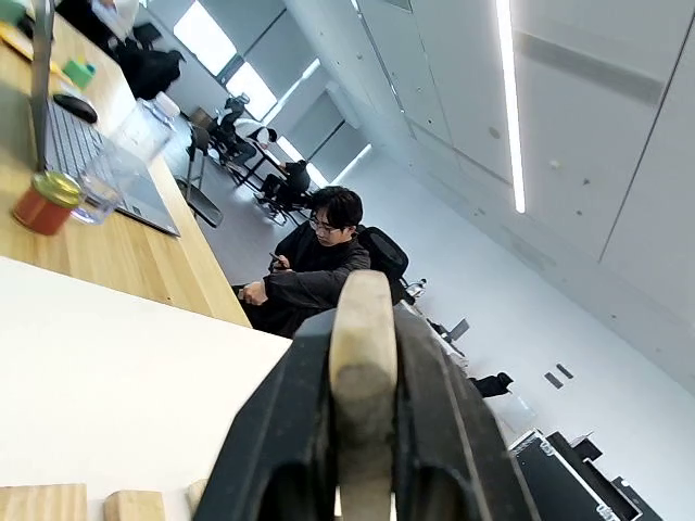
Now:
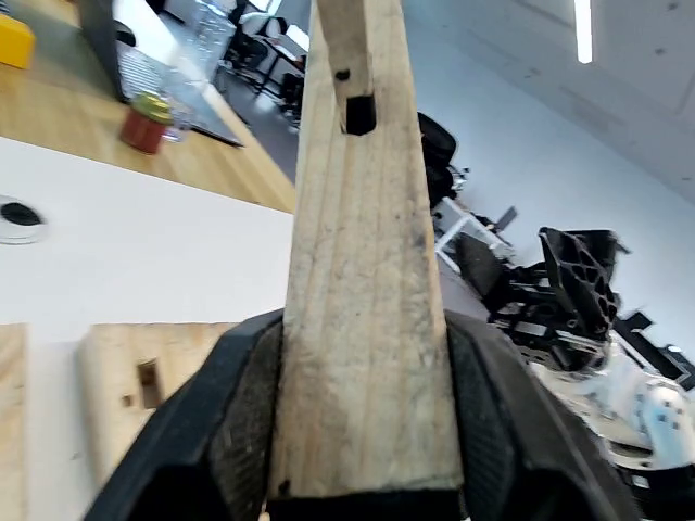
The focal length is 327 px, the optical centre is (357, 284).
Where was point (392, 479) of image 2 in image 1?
out of view
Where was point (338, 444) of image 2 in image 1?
out of view
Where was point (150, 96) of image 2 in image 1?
[59, 177]
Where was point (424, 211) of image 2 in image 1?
moved
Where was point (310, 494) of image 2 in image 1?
out of view
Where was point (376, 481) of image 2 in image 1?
out of view
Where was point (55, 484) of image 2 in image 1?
out of view
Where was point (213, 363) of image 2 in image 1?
on the gripper
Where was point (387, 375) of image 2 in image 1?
out of view
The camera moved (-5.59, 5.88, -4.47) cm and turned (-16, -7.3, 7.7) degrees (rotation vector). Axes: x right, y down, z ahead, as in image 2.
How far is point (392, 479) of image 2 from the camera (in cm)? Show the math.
Same point in image 1: out of view, so can't triangulate
Estimated depth: about 6.8 cm
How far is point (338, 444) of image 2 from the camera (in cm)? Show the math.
Same point in image 1: out of view, so can't triangulate
Estimated depth: about 7.2 cm
